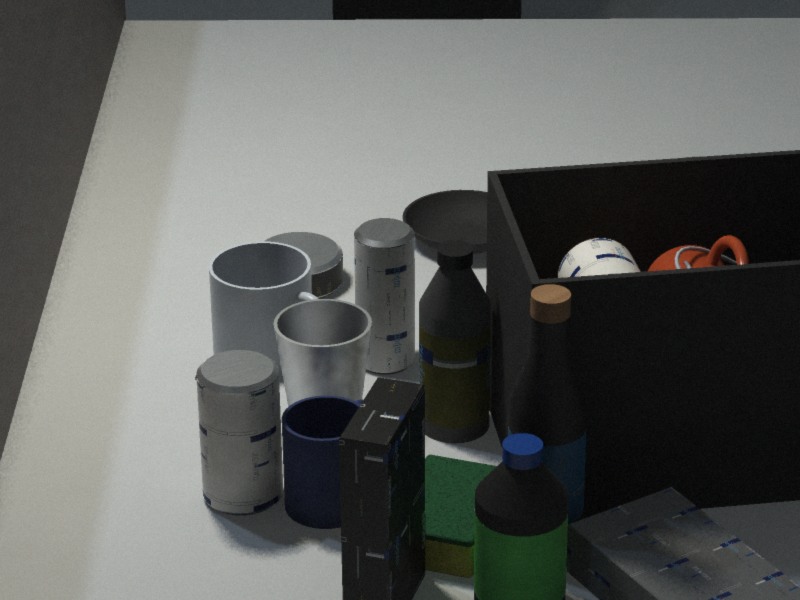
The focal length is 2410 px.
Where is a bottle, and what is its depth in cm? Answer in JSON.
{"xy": [455, 348], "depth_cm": 201.1}
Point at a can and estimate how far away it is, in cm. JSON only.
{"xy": [240, 432], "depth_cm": 191.9}
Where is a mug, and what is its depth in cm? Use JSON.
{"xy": [314, 458], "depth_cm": 191.3}
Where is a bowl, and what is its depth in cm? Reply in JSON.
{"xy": [450, 218], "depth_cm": 241.1}
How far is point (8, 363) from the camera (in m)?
2.077
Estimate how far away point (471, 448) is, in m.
2.048
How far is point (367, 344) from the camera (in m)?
2.030
